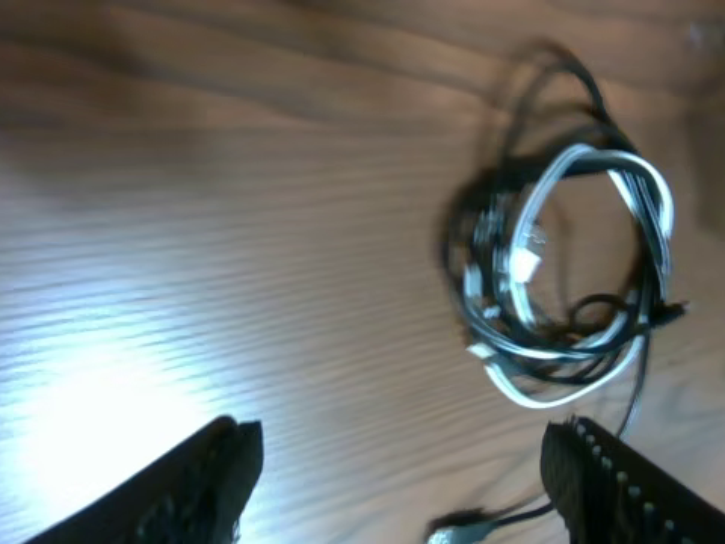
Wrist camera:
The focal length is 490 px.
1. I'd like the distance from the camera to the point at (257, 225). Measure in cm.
~16.5 cm
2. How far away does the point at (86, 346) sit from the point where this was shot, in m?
~0.153 m
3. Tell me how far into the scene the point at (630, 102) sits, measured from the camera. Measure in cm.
~22.7 cm
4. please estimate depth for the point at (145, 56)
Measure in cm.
~13.8 cm
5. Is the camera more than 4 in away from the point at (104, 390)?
yep
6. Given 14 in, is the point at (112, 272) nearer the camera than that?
yep
